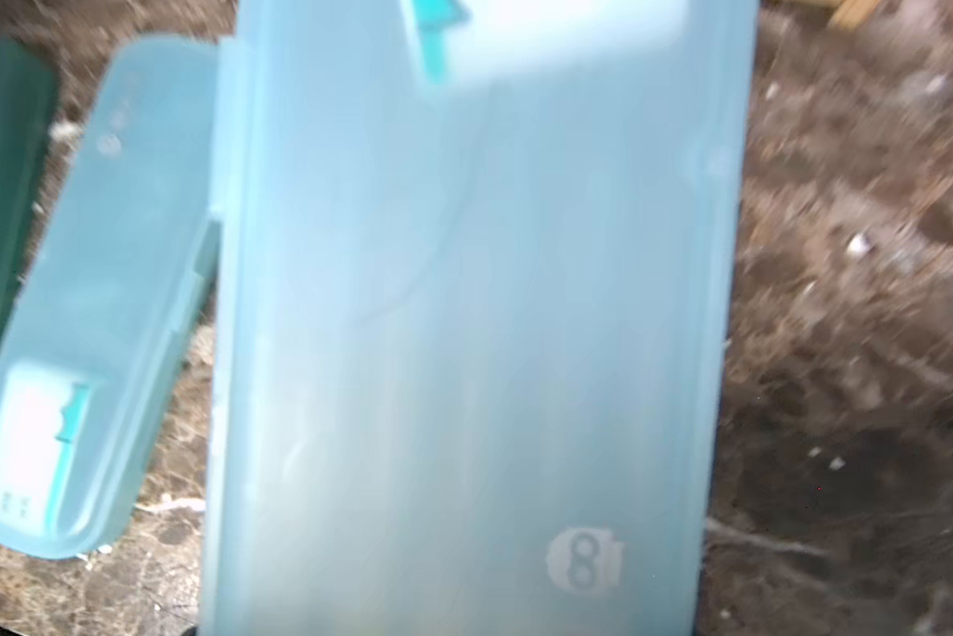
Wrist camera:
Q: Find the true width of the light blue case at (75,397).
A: Measured across, the light blue case at (75,397) comes to 0.076 m.
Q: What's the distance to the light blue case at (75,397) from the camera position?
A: The range from the camera to the light blue case at (75,397) is 0.221 m.
